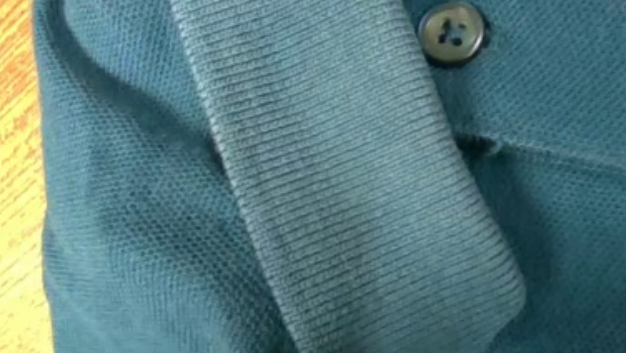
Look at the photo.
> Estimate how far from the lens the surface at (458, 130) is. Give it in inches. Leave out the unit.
3.6
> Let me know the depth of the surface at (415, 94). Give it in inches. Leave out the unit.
3.3
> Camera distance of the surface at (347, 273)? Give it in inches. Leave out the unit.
3.1
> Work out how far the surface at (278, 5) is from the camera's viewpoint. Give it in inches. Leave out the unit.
3.3
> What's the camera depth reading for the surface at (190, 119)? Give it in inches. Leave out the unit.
3.7
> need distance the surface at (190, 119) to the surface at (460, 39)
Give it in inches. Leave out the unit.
1.9
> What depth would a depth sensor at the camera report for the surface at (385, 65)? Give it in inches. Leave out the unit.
3.3
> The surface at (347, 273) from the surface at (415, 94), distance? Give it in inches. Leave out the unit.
1.2
